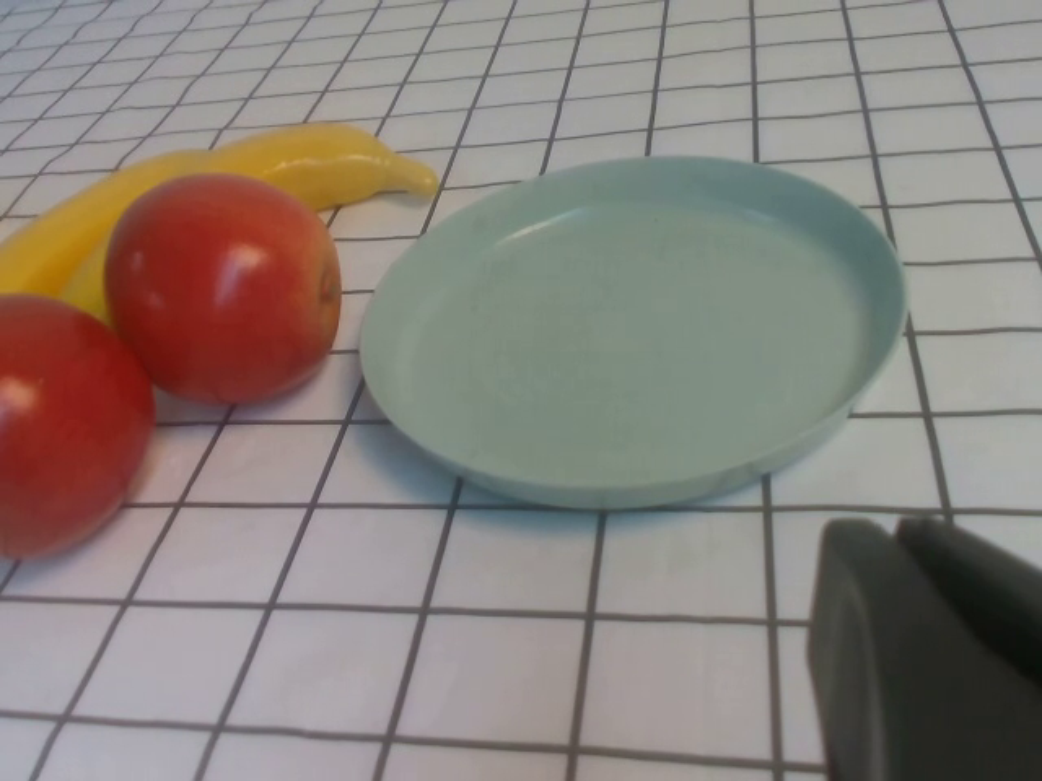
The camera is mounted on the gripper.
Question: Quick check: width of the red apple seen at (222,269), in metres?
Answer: 0.078

